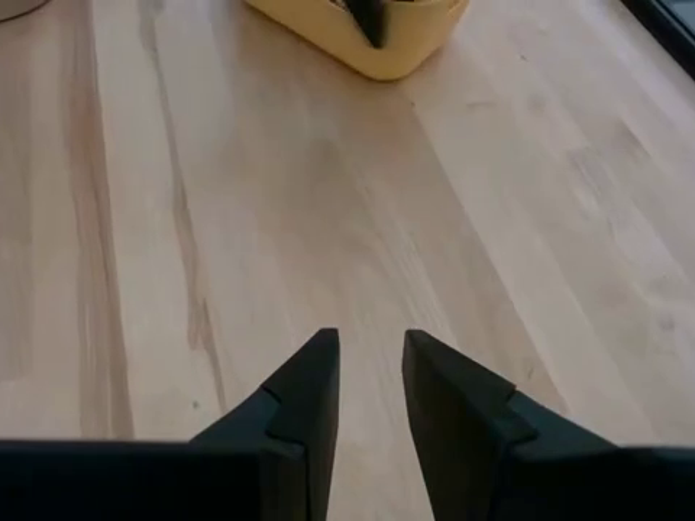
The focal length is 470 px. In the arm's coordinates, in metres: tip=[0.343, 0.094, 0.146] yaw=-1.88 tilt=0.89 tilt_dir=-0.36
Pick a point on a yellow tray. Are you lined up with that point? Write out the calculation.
Yellow tray: at (422, 20)
Spot straight below the gripper: (330, 446)
Gap right in the picture: about 0.064 m
Gap up in the picture: about 0.287 m
Picture right, in the arm's axes = (cos(yaw), sin(yaw)) = (cos(-1.88), sin(-1.88)) = (-0.304, -0.953)
Picture up, in the arm's axes = (-sin(yaw), cos(yaw)) = (0.953, -0.304)
Move = gap right * picture right + gap up * picture up = 0.064 * (-0.304, -0.953) + 0.287 * (0.953, -0.304) = (0.254, -0.148) m
Target = tip + move = (0.343, 0.094) + (0.254, -0.148) = (0.597, -0.054) m
Length of the move = sqrt(0.254^2 + (-0.148)^2) = 0.294 m
Lined up (within 0.02 m)? 0.294 >= 0.02, so no
